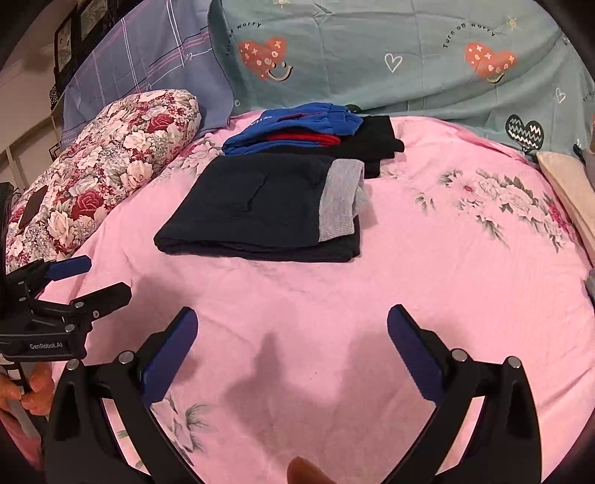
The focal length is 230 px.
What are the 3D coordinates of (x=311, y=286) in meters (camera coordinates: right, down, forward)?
(0.016, 0.040, 0.208)

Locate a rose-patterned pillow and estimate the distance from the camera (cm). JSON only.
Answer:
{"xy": [112, 160], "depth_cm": 37.6}

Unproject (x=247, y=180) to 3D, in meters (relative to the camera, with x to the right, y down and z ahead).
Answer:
(-0.058, -0.077, 0.273)

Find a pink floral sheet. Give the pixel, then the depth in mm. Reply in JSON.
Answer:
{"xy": [428, 268], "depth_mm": 202}

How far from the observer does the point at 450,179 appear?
30.7cm

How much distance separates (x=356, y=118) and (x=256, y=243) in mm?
331

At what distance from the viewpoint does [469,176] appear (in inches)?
12.10

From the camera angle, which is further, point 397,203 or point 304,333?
point 397,203

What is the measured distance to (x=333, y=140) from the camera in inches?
13.60

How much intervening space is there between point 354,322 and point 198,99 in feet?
2.35

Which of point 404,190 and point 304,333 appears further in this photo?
point 404,190

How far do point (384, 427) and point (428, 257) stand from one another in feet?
0.56

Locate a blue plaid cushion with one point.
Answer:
(149, 63)

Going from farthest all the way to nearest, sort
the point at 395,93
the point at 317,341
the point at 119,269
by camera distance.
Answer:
1. the point at 395,93
2. the point at 119,269
3. the point at 317,341

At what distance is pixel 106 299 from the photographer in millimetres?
118

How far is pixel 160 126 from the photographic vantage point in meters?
0.46

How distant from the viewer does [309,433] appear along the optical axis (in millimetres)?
113

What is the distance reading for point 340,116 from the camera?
36.7cm

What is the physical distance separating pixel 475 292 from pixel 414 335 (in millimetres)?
156

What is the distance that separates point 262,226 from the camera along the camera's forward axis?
0.723ft
